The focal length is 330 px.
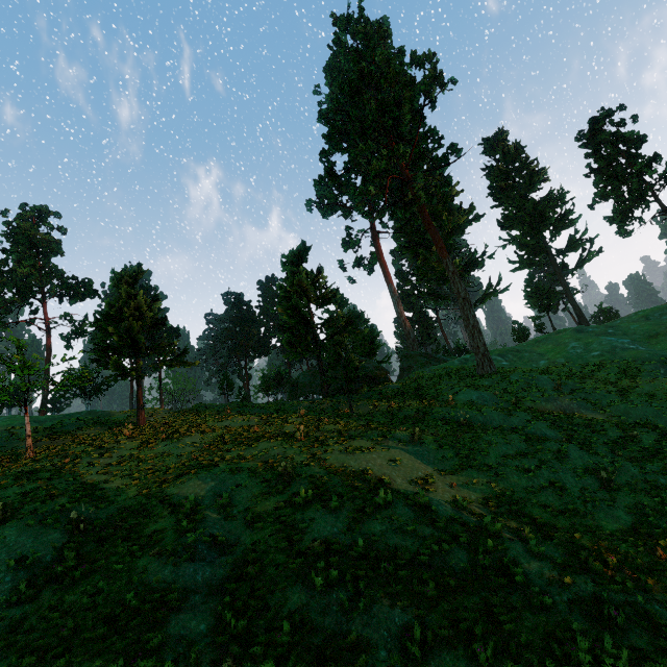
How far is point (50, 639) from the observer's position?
23.1 feet

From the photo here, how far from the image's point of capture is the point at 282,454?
15.4 meters

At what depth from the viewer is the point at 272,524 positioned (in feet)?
34.7

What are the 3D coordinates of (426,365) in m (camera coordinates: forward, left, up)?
(39.56, -11.07, -3.77)

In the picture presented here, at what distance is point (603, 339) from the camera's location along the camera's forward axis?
34.8 m

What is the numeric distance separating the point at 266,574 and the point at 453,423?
14.1 meters

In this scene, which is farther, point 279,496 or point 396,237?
point 396,237

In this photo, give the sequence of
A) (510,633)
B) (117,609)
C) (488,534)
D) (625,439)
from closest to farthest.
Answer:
1. (510,633)
2. (117,609)
3. (488,534)
4. (625,439)

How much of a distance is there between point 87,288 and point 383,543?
5811 cm

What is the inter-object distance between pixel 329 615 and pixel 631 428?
69.0 feet

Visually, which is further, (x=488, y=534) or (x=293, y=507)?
(x=293, y=507)

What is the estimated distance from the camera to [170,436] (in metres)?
19.0

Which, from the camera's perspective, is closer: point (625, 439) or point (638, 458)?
point (638, 458)

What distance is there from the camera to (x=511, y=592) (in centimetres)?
789

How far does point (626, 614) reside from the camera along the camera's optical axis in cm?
756

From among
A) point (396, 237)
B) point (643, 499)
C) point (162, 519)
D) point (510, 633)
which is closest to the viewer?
point (510, 633)

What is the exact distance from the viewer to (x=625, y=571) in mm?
9391

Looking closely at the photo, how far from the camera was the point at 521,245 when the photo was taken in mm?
52812

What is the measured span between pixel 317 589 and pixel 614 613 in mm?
6450

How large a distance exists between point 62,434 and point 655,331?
2217 inches

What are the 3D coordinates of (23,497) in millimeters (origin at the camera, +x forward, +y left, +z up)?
(12453, 11578, -6129)

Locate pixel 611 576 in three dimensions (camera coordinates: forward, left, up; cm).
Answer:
(910, -758, -664)

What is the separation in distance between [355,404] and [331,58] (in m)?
65.3
